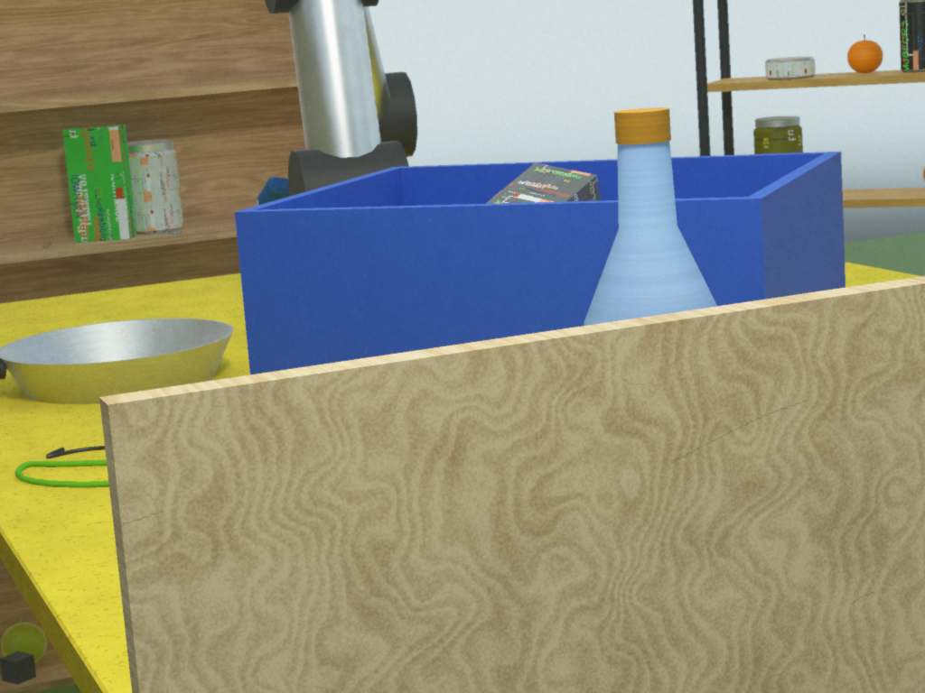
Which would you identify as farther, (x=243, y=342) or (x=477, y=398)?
(x=243, y=342)

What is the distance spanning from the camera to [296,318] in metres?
1.398

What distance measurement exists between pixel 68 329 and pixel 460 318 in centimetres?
77.4

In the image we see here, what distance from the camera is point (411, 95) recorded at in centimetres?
202.9

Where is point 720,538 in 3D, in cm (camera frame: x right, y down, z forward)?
(13.8, 10.3, 99.6)

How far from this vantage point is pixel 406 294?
4.466 feet

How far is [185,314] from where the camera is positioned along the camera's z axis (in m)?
2.315

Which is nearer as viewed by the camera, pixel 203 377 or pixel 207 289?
pixel 203 377

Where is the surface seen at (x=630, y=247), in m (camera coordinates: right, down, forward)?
(0.090, -0.053, 1.006)

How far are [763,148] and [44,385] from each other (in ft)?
5.721

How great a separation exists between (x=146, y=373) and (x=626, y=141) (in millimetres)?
912

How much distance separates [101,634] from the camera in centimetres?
114.1

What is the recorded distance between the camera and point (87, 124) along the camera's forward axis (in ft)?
9.866

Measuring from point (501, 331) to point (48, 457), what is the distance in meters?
0.480

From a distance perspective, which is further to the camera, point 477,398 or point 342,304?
point 342,304

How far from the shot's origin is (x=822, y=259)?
57.14 inches

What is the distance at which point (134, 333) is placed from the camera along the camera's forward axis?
2.016 metres

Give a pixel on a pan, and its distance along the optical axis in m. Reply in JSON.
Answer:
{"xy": [115, 347], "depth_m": 2.009}
